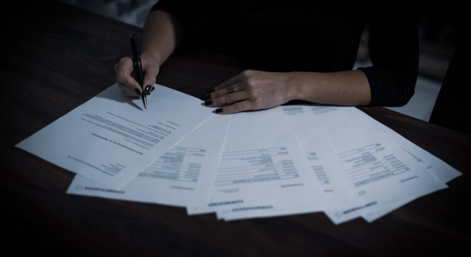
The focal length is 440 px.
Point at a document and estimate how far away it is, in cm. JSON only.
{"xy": [114, 135], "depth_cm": 72.1}
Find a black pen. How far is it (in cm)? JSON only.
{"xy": [138, 66], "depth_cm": 82.7}
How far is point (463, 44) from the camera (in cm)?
89.8
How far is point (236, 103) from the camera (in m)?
0.80
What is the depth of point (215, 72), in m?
0.92
